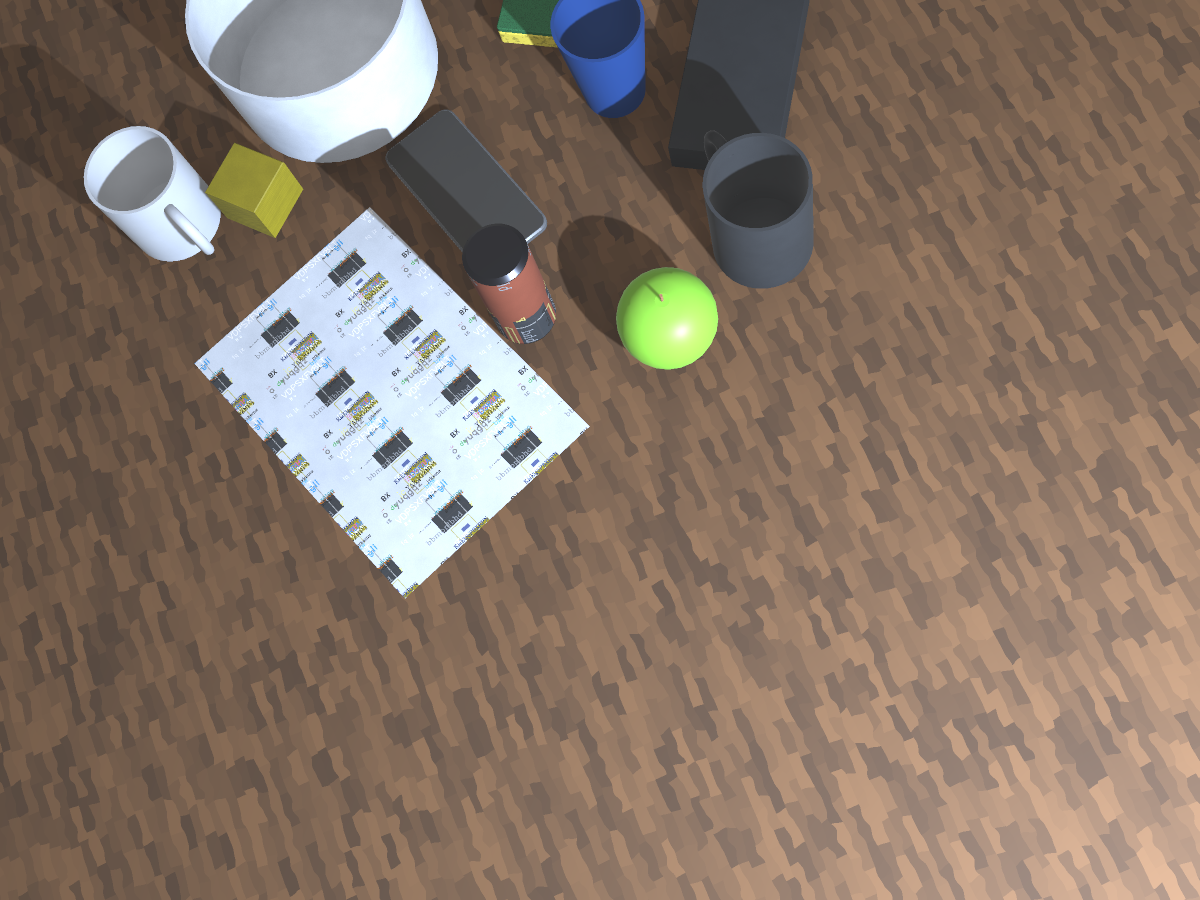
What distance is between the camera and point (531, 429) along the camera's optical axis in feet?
4.070

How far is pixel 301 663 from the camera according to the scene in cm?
121.0

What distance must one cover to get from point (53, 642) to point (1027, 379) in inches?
33.19

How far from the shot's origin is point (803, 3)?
4.209 ft

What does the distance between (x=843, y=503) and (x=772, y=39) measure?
0.414 m

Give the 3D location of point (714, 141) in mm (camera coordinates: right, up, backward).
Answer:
(93, 250, -1189)

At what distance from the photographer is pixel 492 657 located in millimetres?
1188

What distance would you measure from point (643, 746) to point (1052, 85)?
66.2 cm

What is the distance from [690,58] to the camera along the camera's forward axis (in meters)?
1.283

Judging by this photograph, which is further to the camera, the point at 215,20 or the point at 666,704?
the point at 215,20

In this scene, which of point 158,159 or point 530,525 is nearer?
point 530,525

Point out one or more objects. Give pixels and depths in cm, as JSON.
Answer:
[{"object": "phone", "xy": [461, 181], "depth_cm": 131.1}, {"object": "cup", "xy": [602, 38], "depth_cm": 129.5}]

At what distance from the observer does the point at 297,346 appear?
1.296 m

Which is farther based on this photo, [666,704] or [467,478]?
[467,478]

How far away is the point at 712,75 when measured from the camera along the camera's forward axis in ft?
4.183

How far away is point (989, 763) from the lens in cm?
110.8

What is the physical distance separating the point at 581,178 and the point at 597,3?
150 mm

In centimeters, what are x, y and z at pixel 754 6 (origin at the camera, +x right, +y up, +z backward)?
(13.6, 39.0, -128.9)
